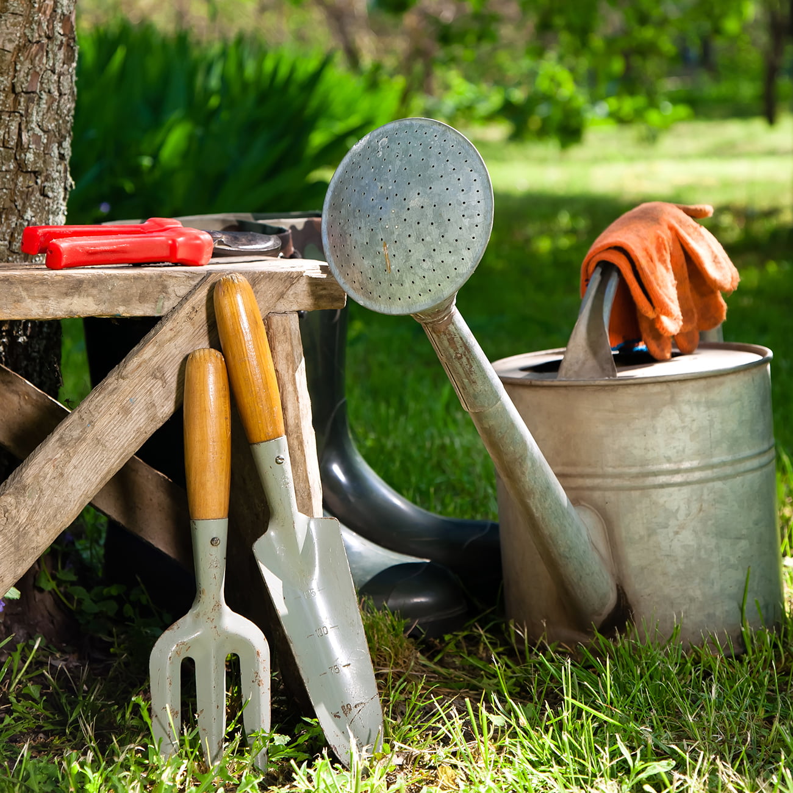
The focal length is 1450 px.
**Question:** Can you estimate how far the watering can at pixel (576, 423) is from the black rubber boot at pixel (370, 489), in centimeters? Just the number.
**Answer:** 23.3

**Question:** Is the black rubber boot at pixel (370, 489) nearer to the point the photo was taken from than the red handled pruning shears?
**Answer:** no

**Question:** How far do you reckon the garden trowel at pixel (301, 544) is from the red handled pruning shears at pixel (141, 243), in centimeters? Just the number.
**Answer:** 22.0

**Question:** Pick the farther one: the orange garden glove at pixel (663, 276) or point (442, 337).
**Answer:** orange garden glove at pixel (663, 276)

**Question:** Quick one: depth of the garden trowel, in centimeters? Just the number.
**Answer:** 94.7

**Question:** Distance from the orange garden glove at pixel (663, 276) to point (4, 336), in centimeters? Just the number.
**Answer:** 48.6

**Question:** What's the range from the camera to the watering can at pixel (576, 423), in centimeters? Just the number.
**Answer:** 104.6

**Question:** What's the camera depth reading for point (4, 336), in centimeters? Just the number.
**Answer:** 106.4

